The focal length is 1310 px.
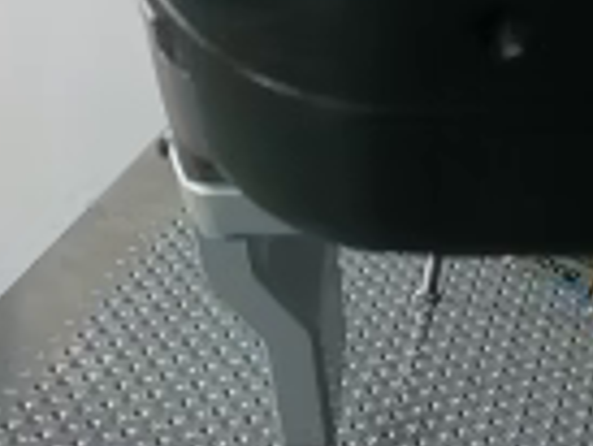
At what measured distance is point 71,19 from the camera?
1.62 meters

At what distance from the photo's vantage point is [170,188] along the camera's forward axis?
1.02 meters

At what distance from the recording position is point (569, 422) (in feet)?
2.68

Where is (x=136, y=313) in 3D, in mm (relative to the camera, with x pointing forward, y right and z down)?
(865, -102, 59)

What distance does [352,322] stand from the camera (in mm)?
889

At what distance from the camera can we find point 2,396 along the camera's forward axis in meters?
0.78

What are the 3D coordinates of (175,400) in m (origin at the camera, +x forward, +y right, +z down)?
(0.790, -0.072, 0.106)

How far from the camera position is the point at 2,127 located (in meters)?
1.72

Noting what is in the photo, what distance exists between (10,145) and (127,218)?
2.610 feet

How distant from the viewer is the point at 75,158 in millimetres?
1708

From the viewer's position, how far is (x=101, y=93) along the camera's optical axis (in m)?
1.65

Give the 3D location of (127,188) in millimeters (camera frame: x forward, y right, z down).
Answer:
(1009, -124, -24)

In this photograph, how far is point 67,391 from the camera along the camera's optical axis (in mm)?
787
